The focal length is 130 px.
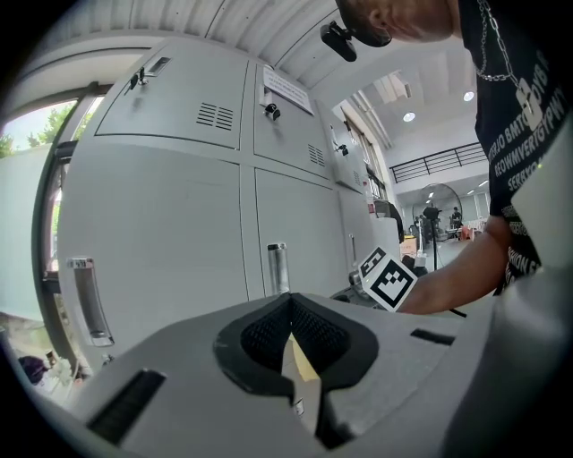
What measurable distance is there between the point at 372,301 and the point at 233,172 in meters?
0.301

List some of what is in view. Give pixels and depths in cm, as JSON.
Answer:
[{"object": "locker doors", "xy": [179, 233], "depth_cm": 15.4}]

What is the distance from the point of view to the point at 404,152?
4.076 metres

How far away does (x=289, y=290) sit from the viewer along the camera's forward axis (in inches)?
10.12

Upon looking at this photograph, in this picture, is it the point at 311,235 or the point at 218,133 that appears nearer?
the point at 218,133

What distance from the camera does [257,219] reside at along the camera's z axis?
236 mm

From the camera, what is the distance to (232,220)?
0.674ft

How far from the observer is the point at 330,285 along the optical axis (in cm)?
34.0

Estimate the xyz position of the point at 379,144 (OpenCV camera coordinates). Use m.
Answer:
(3.718, -3.380, 4.348)

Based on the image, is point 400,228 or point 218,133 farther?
point 400,228

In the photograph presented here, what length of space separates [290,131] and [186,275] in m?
0.401

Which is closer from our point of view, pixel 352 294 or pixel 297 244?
pixel 352 294

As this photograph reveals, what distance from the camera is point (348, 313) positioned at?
0.067m

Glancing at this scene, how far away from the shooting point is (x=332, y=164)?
0.438 metres

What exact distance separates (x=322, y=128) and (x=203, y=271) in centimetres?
58.7

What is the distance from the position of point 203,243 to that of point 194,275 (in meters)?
0.047

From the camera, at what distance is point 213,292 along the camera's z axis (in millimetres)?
171

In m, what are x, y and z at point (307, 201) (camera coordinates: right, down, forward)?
(0.049, -0.063, 0.323)
